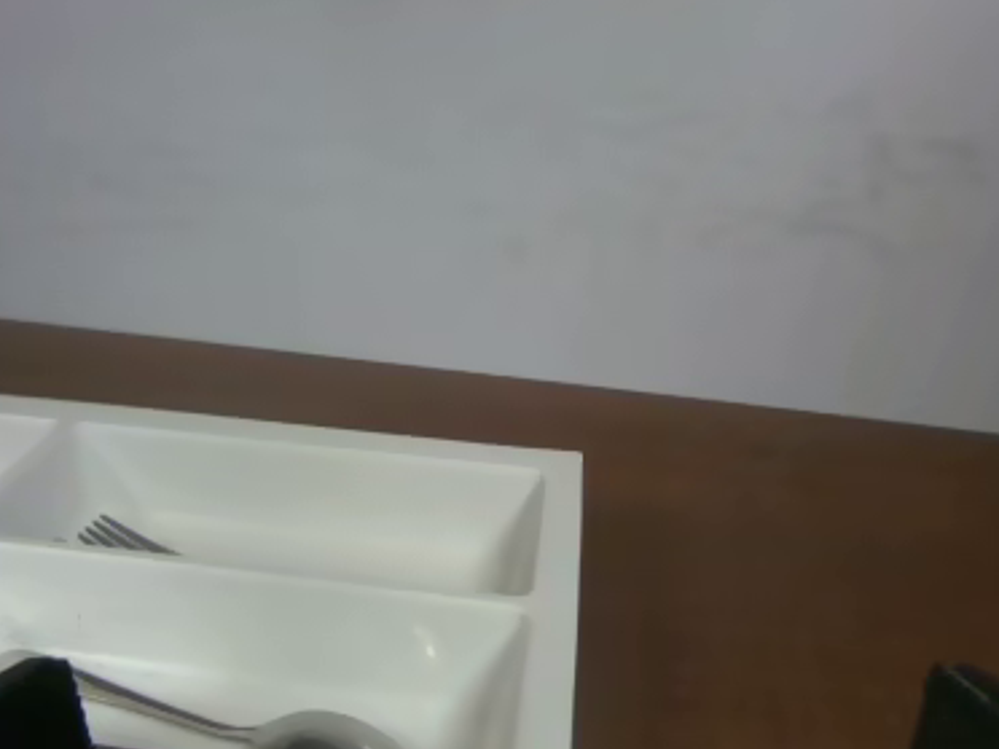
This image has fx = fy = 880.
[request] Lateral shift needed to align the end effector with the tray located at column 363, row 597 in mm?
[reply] 49 to the left
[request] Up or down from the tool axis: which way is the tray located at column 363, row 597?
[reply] down
